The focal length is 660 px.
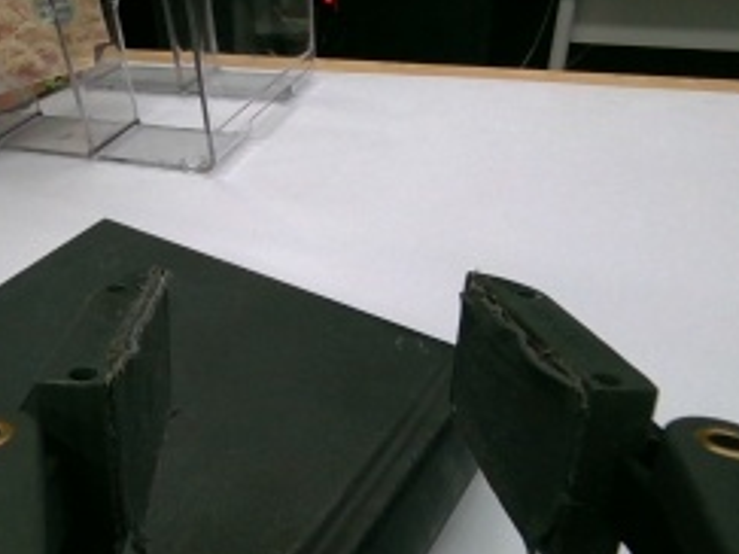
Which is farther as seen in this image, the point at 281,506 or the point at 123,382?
the point at 281,506

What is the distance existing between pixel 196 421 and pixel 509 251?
0.167 meters

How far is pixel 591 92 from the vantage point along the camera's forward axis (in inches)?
16.46

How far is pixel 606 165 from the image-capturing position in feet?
1.122

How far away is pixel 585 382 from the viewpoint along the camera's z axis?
0.075 meters

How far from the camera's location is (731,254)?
0.922 ft

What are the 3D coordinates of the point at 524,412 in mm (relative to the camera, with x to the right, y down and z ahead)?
(19, 17, 86)

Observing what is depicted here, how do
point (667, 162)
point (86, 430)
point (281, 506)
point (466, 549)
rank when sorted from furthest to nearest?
1. point (667, 162)
2. point (466, 549)
3. point (281, 506)
4. point (86, 430)

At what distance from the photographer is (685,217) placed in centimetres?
30.3

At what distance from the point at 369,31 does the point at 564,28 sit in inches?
18.92

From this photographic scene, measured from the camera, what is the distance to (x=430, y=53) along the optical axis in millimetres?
1709

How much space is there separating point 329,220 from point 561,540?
23.4cm

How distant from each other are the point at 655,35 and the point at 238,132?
165.6 centimetres

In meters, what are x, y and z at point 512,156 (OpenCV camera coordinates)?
(0.070, -0.060, 0.352)

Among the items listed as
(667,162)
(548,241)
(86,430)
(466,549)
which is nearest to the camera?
(86,430)

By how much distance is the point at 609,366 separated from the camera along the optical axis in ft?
0.260

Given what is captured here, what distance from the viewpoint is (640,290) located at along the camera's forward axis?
262mm

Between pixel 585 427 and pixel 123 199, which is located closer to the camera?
pixel 585 427

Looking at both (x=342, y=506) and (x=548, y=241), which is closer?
(x=342, y=506)

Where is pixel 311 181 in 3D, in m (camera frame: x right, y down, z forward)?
(-0.030, -0.048, 0.334)

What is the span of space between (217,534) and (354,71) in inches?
15.21

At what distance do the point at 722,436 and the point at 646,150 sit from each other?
12.14 inches

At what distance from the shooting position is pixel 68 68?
1.203 feet
